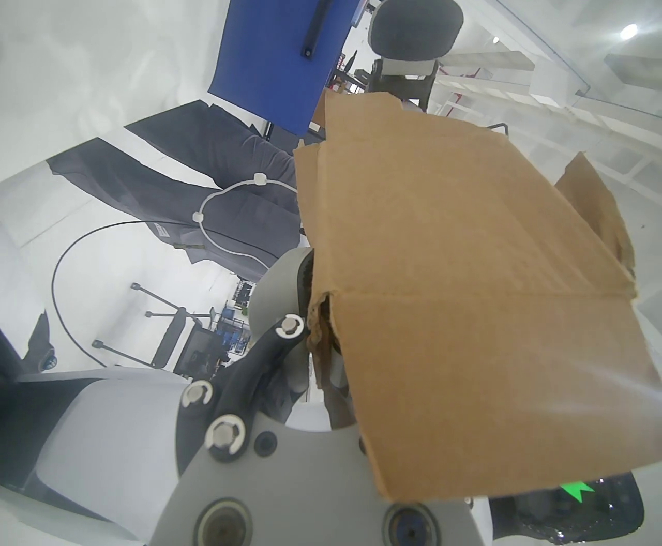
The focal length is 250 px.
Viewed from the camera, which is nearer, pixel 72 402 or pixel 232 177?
pixel 72 402

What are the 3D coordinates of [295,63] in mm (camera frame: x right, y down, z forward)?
(-50, -393, 450)

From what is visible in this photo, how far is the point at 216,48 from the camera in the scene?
1.243ft

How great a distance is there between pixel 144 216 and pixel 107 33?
0.64 m

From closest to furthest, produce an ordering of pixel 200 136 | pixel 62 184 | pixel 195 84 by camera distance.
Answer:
pixel 195 84
pixel 200 136
pixel 62 184

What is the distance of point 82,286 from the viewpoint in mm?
1325

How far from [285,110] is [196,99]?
0.18m

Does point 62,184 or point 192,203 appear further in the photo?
point 62,184

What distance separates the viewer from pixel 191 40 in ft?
0.99

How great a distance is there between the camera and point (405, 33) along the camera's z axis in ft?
0.50

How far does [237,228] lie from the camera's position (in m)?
0.74

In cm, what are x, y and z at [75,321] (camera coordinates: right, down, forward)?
(-141.2, 28.0, 134.1)

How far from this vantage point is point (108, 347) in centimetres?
170.8

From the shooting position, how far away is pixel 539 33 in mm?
4284

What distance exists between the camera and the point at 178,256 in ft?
8.36

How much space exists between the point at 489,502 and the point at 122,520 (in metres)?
0.51

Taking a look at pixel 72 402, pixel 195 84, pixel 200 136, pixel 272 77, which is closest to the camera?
pixel 72 402

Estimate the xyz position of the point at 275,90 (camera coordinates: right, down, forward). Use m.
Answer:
(-0.092, -0.362, 0.481)

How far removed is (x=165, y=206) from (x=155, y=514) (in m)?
0.71

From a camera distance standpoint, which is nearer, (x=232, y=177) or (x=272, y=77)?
(x=272, y=77)

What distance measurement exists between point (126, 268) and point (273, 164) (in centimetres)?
158.2

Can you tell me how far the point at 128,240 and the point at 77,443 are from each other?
174.4cm

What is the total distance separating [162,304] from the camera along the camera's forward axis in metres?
2.46
